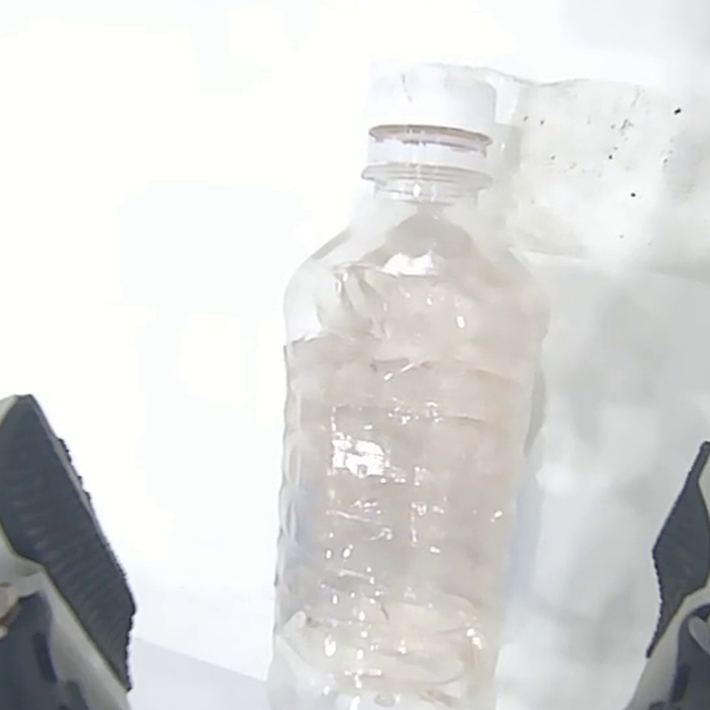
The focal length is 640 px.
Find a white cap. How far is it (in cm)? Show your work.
Location: (426, 94)
Edge pixels: (371, 92), (494, 104)
Apparent span = √((494 - 371)² + (104 - 92)²) = 124 px
True span ≈ 2.8 cm
Depth = focal length × true span / apparent span = 640 × 2.8 / 124 = 14.5 cm
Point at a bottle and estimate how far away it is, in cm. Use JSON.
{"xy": [414, 317], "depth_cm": 13.6}
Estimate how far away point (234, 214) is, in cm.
19.8
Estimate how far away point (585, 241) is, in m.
0.18
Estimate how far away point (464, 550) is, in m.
0.14
